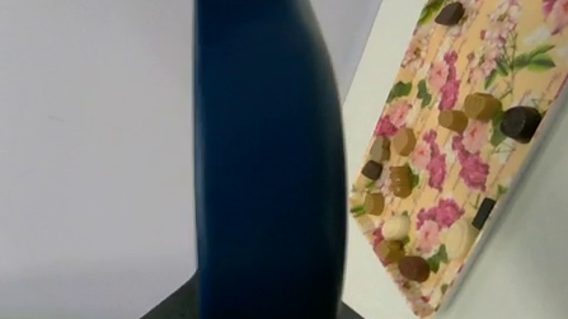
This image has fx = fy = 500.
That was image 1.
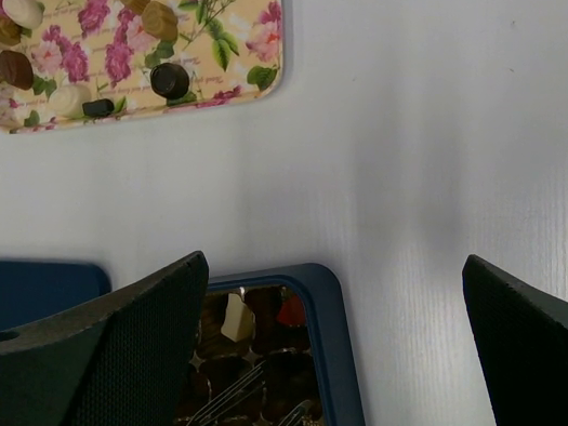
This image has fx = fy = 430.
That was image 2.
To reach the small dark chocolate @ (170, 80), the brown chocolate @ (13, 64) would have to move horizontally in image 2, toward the right.
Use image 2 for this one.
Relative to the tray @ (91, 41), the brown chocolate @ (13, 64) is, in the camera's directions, 8 cm to the left, 1 cm down and 1 cm forward.
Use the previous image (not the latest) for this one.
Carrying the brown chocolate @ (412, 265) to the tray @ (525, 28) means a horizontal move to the right in the frame.
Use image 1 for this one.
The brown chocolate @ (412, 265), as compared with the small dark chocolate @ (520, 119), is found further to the left in the image.
